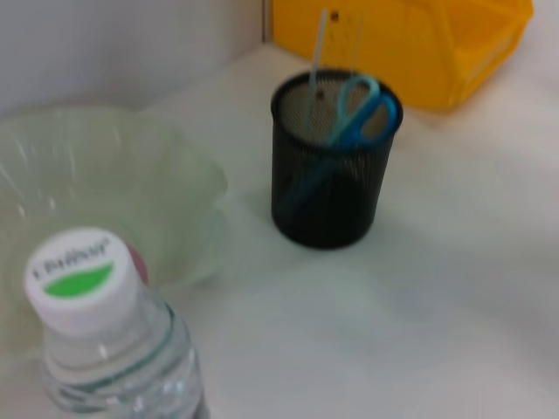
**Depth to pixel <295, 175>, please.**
Approximately 13.9 in.

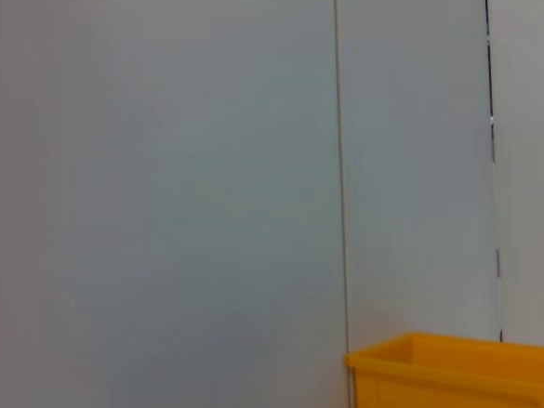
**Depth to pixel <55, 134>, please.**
Approximately 13.7 in.

